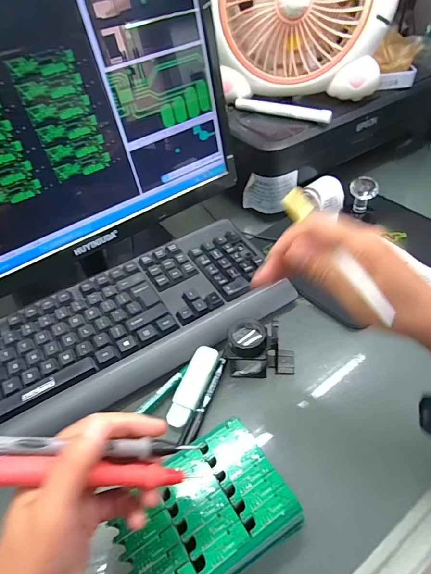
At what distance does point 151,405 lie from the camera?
0.375m

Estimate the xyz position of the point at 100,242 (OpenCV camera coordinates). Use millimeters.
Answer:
(-142, -55, 464)

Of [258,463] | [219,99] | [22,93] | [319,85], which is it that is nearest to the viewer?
[258,463]

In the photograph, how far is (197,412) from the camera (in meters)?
0.365

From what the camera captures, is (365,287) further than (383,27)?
No

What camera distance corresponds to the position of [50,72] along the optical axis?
14.16 inches

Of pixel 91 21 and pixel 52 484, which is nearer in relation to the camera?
pixel 52 484

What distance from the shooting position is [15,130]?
14.36 inches

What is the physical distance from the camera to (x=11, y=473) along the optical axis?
0.662 ft

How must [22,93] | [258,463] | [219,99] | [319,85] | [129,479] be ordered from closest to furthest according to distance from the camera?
1. [129,479]
2. [258,463]
3. [22,93]
4. [219,99]
5. [319,85]

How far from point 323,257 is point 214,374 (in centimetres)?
18.3

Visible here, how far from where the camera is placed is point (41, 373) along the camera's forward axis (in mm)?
382

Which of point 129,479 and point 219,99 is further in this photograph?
point 219,99

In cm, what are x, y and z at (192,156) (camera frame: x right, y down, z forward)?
(-3.0, -17.0, 48.7)

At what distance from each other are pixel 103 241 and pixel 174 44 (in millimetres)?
237

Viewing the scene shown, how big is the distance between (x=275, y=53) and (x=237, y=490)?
1.816 feet

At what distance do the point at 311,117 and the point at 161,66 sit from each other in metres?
0.229

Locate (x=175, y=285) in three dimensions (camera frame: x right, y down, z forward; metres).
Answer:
(-0.048, -0.001, 0.456)

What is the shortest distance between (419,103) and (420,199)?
0.545 feet

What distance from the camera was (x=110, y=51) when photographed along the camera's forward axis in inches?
15.06

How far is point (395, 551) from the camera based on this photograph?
291mm

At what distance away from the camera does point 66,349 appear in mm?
400
